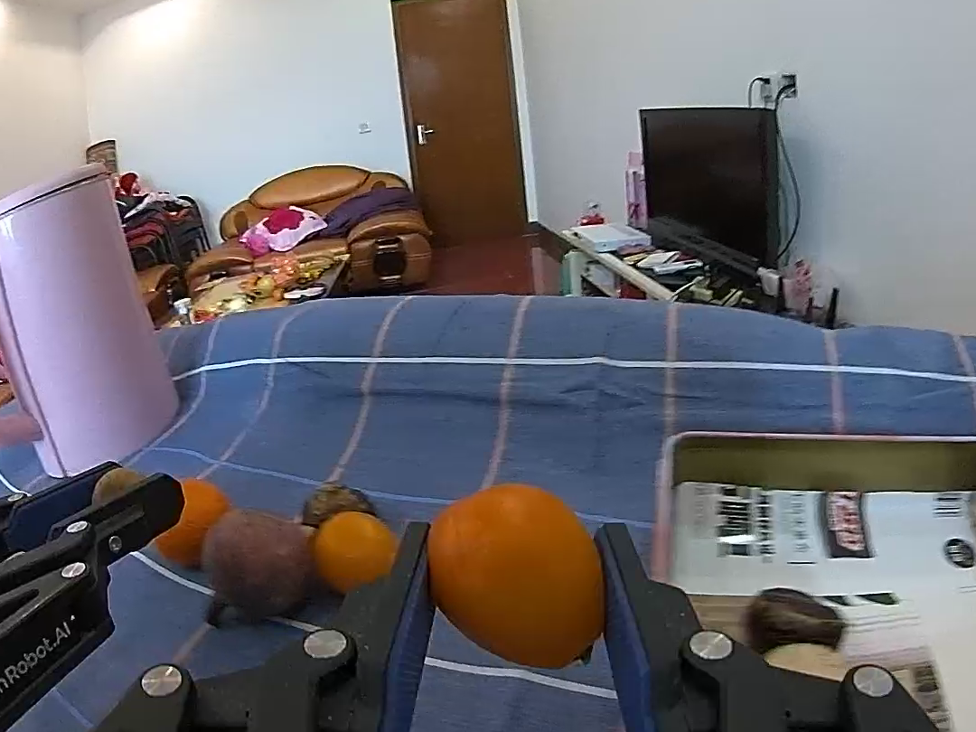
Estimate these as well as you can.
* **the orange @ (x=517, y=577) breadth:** 0.03 metres
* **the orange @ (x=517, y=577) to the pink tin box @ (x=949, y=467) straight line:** 0.23 metres
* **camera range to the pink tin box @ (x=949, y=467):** 0.20 metres
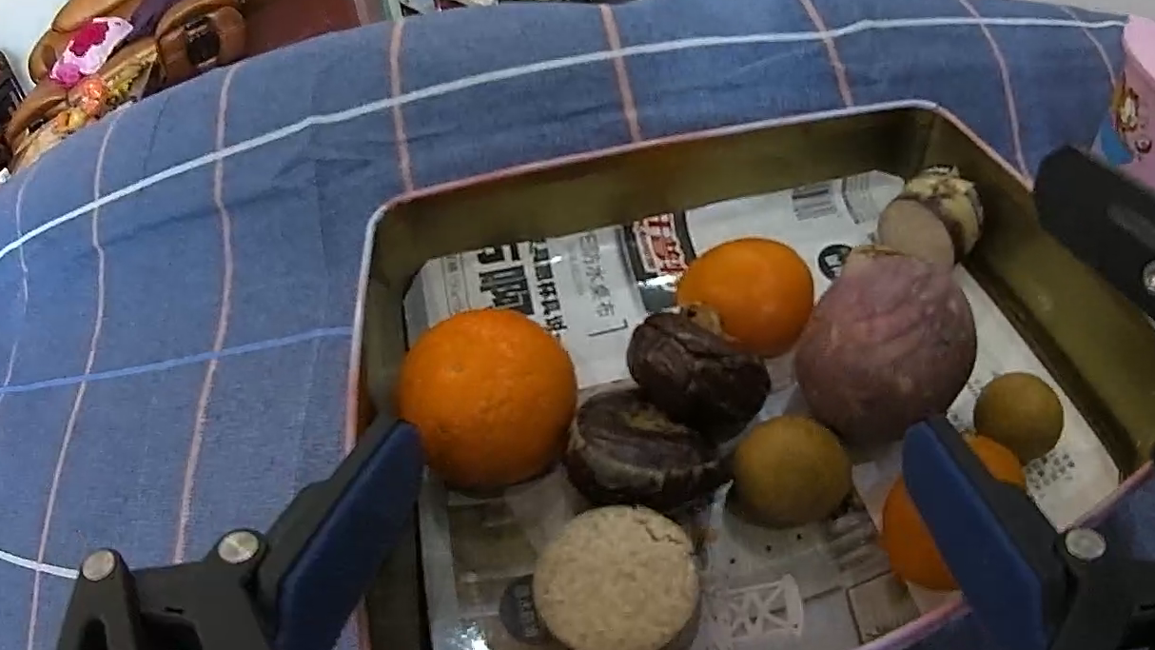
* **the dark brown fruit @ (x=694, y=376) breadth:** 0.02 metres
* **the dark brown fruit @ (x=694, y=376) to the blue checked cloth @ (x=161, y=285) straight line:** 0.24 metres
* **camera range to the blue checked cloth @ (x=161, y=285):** 0.19 metres
